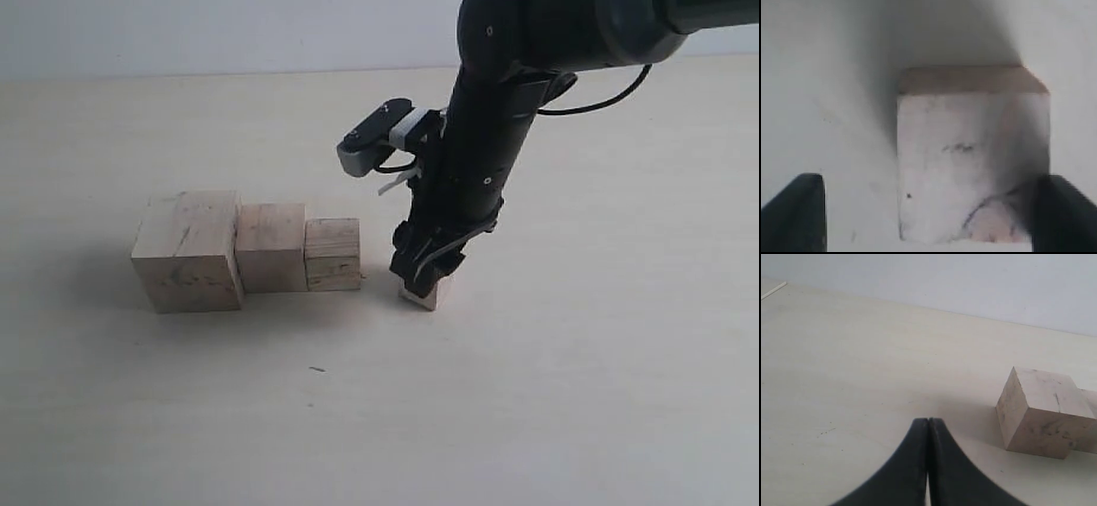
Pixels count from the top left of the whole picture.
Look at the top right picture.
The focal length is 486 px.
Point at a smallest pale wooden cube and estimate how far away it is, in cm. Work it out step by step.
Pixel: (973, 153)
Endpoints: (897, 155), (1049, 153)
Size in pixels = sqrt((1049 - 897)^2 + (155 - 153)^2) = 152 px
Physical size: about 3.7 cm
Distance = focal length * physical size / size in pixels = 486 * 3.7 / 152 = 11.8 cm
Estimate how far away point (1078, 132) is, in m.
0.159
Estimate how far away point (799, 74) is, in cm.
16.4
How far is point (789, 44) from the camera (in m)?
0.162
